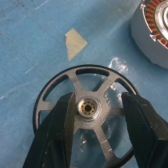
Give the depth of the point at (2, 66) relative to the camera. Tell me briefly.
Somewhere near 5.0 inches.
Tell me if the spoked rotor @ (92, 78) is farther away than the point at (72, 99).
yep
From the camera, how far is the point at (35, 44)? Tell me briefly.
About 5.4 inches.
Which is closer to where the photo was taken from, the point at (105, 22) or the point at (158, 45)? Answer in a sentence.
The point at (158, 45) is nearer.
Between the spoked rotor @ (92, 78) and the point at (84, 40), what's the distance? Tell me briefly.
About 1.8 inches apart.
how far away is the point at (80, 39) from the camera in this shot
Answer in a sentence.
Its depth is about 5.8 inches.
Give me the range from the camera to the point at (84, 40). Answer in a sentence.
The camera is 5.8 inches from the point at (84, 40).
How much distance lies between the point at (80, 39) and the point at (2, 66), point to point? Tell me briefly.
Around 3.2 inches, point to point.
